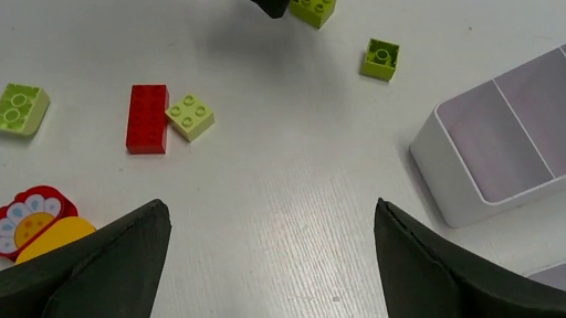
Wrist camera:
Relative to the small lime brick near x=190, y=115, does the gripper go away from or toward it when sliding slightly right in the camera's view?
a. away from
b. toward

a

If a scanner swept across the photo starting from its right edge, which would it reach first, the small lime brick near x=190, y=115 or the green lego near x=20, y=109?
a. the green lego
b. the small lime brick

b

The white bin near x=492, y=156 never gets reached by a sideways scan starting at the image centre if the scan goes which way, right or left?
a. left
b. right

a

After a vertical flip of this frame, where would the green lego near x=20, y=109 appear: left or right?
a. right
b. left

b

